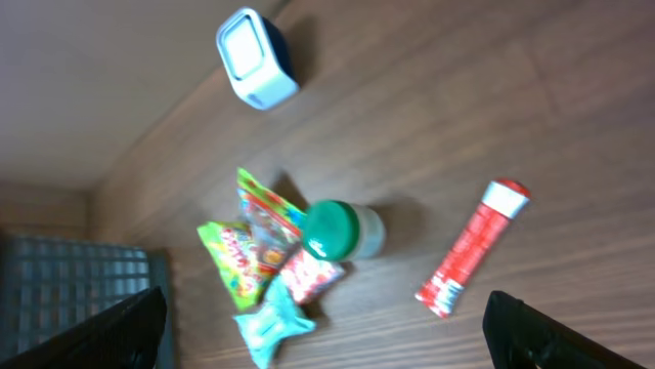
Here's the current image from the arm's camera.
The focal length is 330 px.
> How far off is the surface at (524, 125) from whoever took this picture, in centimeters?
Around 33 cm
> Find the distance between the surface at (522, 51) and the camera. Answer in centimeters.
Around 34 cm
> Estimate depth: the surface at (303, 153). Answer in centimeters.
Around 50 cm
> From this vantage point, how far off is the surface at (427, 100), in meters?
Around 0.40 m
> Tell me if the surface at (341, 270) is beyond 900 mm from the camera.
Nope
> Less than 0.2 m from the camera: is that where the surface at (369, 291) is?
Nope
